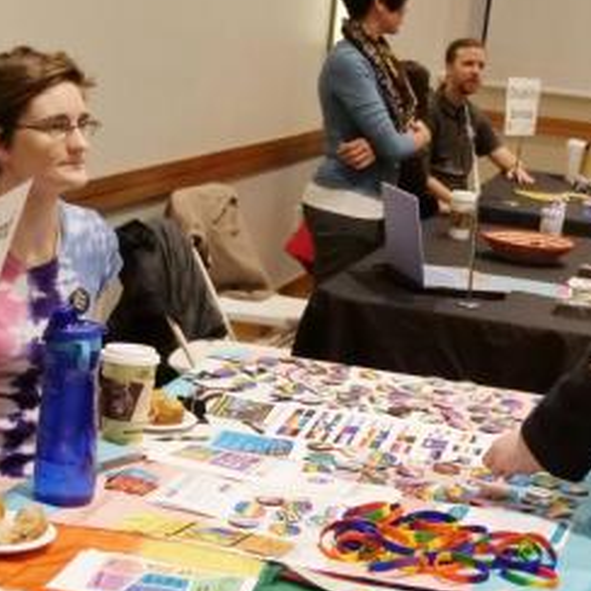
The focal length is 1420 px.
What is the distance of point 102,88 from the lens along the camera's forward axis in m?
4.18

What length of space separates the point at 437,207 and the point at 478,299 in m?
2.34

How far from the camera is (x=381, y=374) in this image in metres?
2.57

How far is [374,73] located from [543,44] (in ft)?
15.4

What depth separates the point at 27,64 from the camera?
2.34 m

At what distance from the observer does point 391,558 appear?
5.38ft

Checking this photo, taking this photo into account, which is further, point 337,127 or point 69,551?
point 337,127

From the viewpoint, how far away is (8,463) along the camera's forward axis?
219 cm

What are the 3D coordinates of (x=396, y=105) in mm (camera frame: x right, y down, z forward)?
(345, -651, 4942)

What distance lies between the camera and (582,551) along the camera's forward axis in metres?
1.75

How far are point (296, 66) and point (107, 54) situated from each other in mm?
2219

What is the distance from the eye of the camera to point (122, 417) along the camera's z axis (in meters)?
2.01

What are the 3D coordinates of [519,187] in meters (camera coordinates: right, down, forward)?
(0.85, -0.41, 5.44)

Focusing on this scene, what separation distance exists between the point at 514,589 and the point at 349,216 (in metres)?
3.23

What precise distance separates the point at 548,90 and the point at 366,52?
15.1 feet

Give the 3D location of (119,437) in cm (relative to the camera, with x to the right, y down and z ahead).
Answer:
(-25, 20, 200)

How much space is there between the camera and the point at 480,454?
2.10 metres

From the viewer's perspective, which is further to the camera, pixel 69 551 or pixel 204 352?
pixel 204 352

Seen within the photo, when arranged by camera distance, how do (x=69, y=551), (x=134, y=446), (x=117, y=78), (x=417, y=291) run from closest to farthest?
(x=69, y=551), (x=134, y=446), (x=417, y=291), (x=117, y=78)

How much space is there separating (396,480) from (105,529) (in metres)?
0.45

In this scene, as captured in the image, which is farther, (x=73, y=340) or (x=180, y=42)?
(x=180, y=42)

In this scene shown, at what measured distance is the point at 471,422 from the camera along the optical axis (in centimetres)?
227

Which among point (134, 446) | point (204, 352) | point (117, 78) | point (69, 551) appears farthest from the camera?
point (117, 78)
